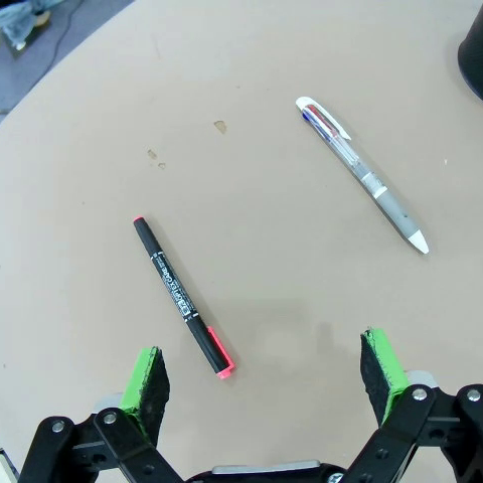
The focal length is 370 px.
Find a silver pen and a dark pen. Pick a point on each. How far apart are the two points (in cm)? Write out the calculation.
Silver pen: at (362, 174), depth ≈ 23.8 cm
Dark pen: at (181, 296), depth ≈ 24.8 cm
Gap across the image ≈ 15.0 cm
Depth gap = 24.8 − 23.8 = 1.0 cm
Straight-line distance = √(gap across the image² + depth gap²) = √(15.0² + 1.0²) = 15.0 cm
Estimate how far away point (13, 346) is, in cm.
28.2
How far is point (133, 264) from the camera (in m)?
0.268
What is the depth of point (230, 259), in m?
0.255
